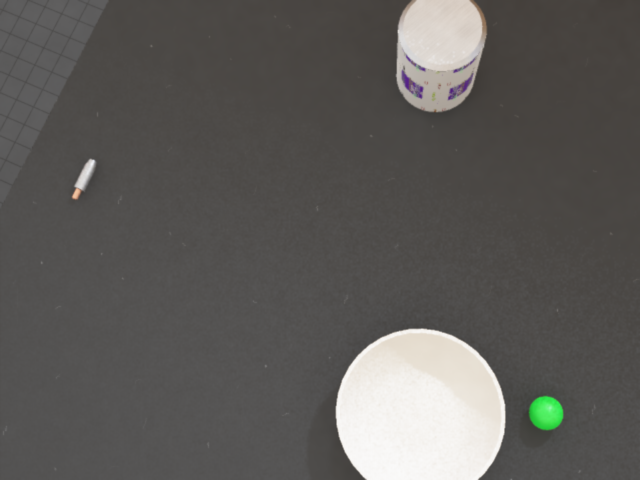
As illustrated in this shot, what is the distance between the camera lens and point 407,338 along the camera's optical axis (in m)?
0.728

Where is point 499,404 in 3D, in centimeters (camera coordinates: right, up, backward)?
(15.3, -14.0, -70.5)

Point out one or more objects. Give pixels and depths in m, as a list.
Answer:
- bowl (420,409): 0.743 m
- plug (84,178): 0.803 m

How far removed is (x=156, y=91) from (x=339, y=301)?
0.913 feet

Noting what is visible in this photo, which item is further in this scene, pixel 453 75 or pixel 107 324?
pixel 107 324

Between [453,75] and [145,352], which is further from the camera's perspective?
[145,352]

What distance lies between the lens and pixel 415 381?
74.8 cm

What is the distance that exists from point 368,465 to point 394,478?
0.025 meters

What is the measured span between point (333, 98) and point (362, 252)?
0.509 ft

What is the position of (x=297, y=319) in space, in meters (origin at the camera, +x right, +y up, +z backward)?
(-0.021, -0.074, -0.771)

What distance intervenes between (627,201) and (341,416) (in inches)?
12.98

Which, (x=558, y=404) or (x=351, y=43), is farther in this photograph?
(x=351, y=43)

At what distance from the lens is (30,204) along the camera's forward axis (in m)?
0.813

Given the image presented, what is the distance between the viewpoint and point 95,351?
78.0 centimetres

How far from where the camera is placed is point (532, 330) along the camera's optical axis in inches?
29.62

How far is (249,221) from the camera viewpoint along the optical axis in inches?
31.19

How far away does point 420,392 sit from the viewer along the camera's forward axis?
29.37 inches

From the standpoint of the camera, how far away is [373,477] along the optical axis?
70.3cm
